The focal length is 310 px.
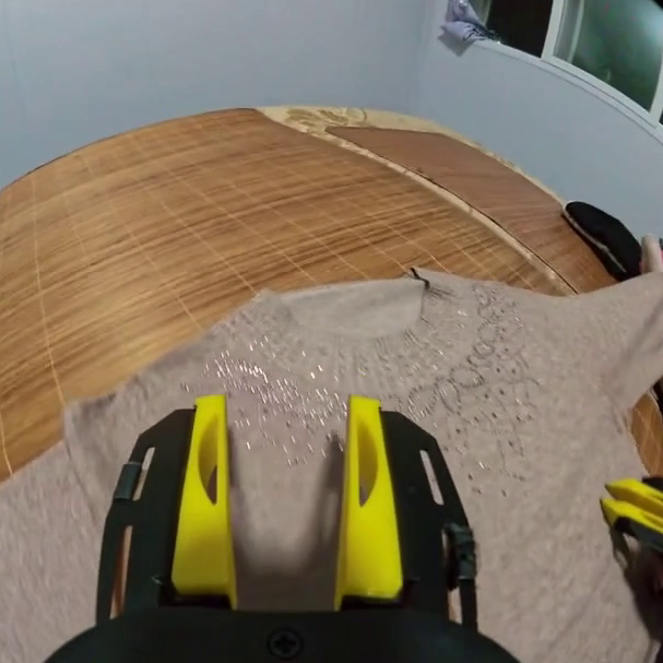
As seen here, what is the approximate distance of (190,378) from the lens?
10.44 inches

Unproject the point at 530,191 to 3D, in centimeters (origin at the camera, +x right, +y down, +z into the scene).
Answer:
(80.7, -60.1, 108.4)

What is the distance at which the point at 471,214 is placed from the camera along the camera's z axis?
68.6cm

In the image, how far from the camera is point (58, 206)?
0.505m

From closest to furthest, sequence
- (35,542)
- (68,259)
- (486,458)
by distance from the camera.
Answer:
(35,542), (486,458), (68,259)

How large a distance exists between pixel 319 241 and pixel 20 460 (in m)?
0.475

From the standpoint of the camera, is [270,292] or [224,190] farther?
[224,190]

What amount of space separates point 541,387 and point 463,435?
16.4 centimetres

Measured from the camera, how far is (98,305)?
32.2 centimetres

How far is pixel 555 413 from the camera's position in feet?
1.098

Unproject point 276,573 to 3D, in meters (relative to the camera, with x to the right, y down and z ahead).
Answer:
(-0.036, 0.177, 0.177)

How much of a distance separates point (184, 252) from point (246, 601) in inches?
16.94

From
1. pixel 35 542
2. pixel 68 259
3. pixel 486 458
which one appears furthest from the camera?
pixel 68 259

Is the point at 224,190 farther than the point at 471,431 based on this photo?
Yes

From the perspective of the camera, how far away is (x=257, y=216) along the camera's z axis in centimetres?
50.3

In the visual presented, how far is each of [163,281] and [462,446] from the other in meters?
0.401

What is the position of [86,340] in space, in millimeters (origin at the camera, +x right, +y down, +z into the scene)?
(-278, -4, 285)

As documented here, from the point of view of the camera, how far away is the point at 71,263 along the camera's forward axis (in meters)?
0.374

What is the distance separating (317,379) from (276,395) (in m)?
0.044

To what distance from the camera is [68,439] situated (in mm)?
197

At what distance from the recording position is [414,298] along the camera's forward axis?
410mm

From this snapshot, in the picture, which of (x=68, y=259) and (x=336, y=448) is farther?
(x=68, y=259)

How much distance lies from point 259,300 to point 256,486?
19.9cm
